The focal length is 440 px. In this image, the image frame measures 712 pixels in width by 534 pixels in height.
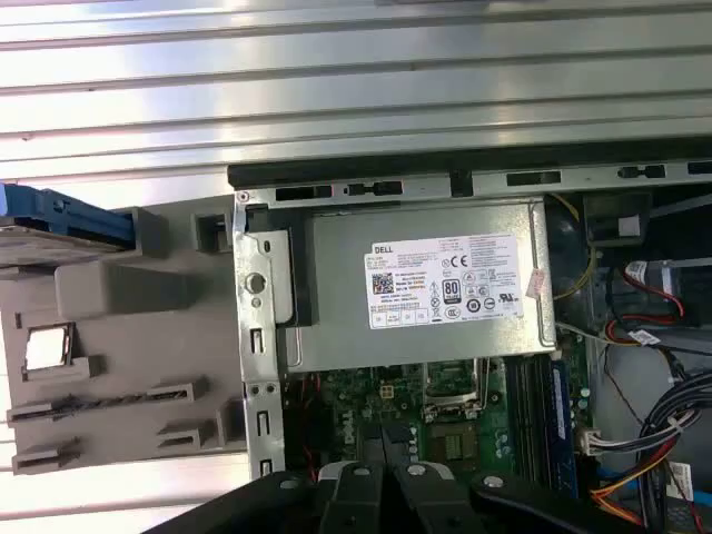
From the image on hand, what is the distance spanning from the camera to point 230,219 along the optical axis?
0.333 m

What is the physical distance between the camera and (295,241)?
20.9cm

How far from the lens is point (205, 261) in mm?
368

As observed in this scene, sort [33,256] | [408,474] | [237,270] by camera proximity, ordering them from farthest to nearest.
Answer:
[33,256]
[237,270]
[408,474]

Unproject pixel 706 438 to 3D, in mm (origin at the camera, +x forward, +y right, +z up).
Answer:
(379, 306, -144)

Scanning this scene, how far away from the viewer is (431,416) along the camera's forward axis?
355 millimetres

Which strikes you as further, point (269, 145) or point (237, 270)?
point (269, 145)

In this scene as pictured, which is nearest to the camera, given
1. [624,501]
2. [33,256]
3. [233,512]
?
[233,512]

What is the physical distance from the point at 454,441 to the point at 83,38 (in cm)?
46.7

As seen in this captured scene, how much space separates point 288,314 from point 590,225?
0.162m

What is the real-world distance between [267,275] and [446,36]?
305mm

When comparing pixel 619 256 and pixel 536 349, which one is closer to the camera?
pixel 536 349

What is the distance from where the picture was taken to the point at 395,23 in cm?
38.7

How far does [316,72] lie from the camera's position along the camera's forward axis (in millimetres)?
384

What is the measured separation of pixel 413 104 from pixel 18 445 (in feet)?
1.437

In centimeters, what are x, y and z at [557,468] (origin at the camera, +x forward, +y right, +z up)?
(34.8, 16.2, -15.6)

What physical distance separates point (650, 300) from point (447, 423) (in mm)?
175

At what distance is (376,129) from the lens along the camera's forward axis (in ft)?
1.258

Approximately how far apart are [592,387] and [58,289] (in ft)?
1.286

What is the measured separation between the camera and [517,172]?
0.701 ft

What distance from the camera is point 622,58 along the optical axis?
0.391 m

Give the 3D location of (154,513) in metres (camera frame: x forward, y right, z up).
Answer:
(0.365, -0.167, -0.201)

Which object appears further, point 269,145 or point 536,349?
point 269,145
